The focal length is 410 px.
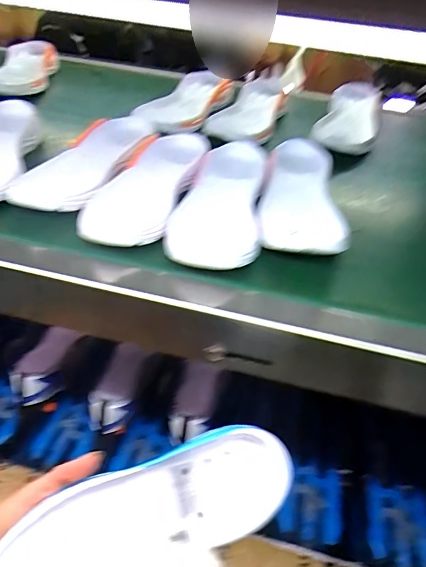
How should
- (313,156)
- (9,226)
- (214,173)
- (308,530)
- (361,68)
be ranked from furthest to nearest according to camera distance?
(361,68)
(308,530)
(313,156)
(214,173)
(9,226)

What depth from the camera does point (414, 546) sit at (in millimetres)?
626

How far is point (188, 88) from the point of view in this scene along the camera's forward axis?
78.3 centimetres

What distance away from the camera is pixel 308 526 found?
63.2 centimetres

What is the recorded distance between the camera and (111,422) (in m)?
0.661

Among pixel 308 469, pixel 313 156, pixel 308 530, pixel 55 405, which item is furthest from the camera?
pixel 55 405

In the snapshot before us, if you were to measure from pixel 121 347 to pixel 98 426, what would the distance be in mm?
147

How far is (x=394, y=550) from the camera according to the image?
617 mm

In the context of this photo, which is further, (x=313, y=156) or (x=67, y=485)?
(x=313, y=156)

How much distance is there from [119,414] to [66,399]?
0.160m

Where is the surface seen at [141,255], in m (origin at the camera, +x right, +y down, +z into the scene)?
(-0.077, -0.030, 0.443)

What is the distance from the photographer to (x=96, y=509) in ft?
0.997

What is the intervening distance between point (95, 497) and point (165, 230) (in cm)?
26.9

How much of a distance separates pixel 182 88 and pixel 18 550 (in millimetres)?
757

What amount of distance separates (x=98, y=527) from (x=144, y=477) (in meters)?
0.046

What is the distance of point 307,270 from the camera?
1.422ft

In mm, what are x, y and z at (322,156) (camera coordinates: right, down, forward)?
(153, -177, 571)

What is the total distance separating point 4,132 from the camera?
59.4 centimetres

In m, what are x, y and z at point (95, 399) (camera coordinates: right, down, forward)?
(-0.188, 0.186, 0.656)

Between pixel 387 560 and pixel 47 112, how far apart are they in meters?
0.875

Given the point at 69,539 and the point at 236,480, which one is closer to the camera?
the point at 69,539

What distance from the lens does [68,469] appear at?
0.304 meters

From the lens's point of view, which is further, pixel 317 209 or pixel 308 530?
pixel 308 530
